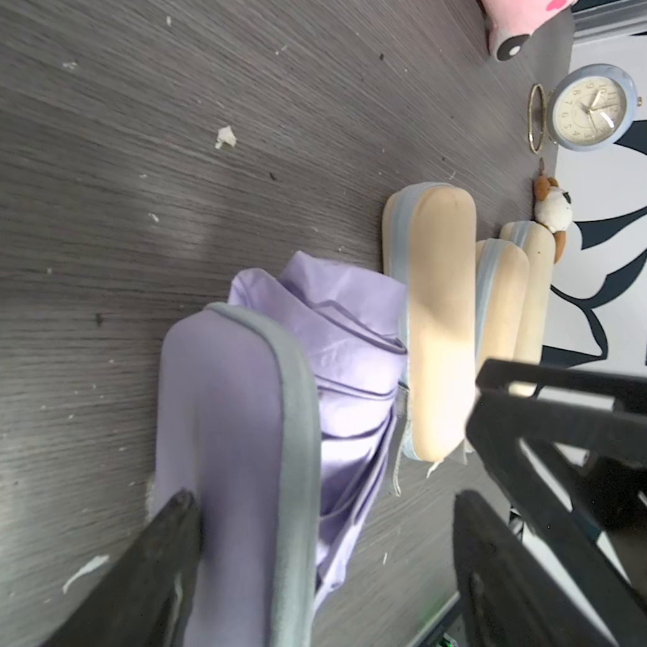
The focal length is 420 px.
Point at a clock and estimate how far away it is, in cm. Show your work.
Location: (594, 103)
Opposite edges: (563, 79), (620, 136)
Apparent size = √((620 − 563)² + (136 − 79)²) = 81 px
Actual size ≈ 8.7 cm
Depth = focal length × actual size / apparent size = 420 × 8.7 / 81 = 45.1 cm
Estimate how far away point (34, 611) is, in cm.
14.4
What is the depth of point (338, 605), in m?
0.287
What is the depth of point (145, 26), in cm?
15.1
